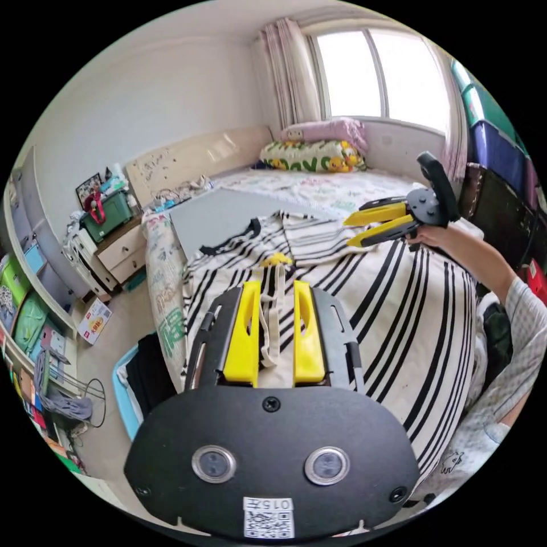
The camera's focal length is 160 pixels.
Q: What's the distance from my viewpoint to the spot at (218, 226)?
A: Approximately 0.73 metres.
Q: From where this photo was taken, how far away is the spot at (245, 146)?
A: Approximately 2.23 metres.
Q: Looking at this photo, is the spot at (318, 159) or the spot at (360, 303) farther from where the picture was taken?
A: I think the spot at (318, 159).
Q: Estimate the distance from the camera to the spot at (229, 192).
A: It's about 1.25 metres away.
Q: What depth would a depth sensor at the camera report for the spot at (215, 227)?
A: Around 0.74 metres.
